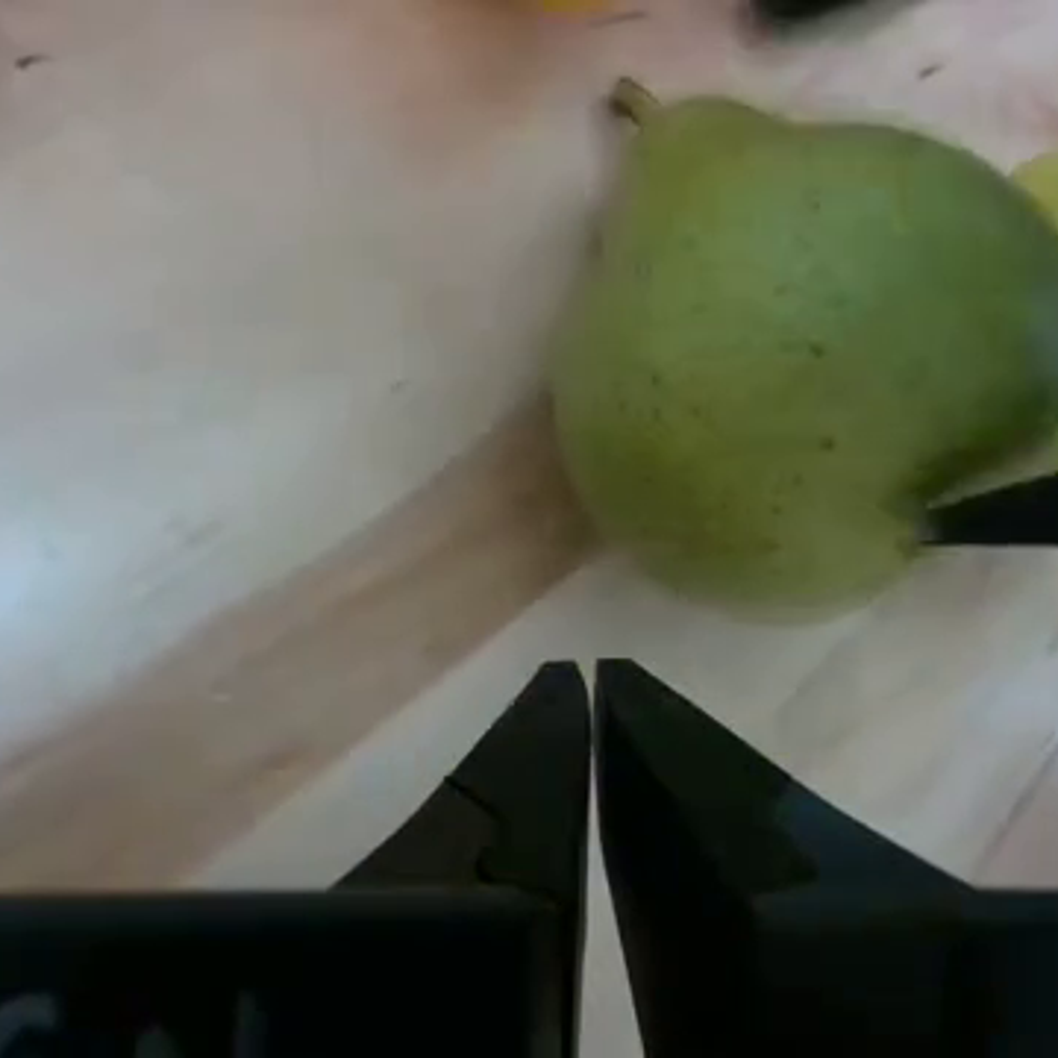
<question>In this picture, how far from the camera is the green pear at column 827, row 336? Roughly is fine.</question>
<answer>Approximately 12cm.</answer>
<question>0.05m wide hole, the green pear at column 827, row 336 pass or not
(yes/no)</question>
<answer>No.</answer>
